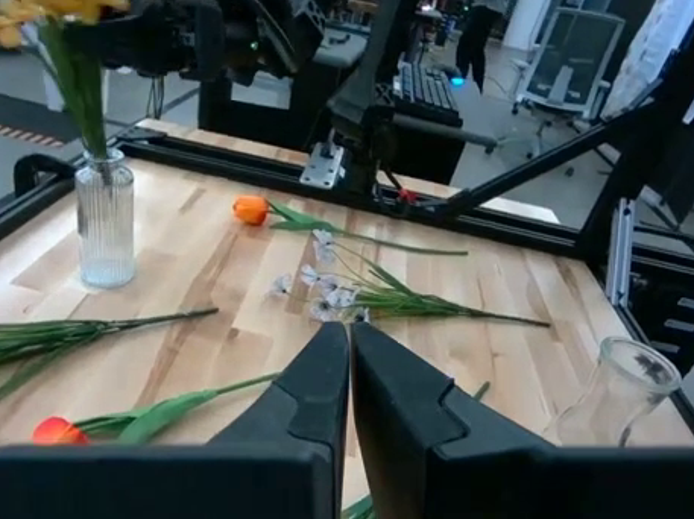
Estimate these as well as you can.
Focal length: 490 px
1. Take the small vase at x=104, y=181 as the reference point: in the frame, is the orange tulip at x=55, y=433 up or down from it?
down
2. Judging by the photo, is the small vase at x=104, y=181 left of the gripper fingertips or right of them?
left
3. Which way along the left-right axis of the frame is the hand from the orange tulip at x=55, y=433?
right
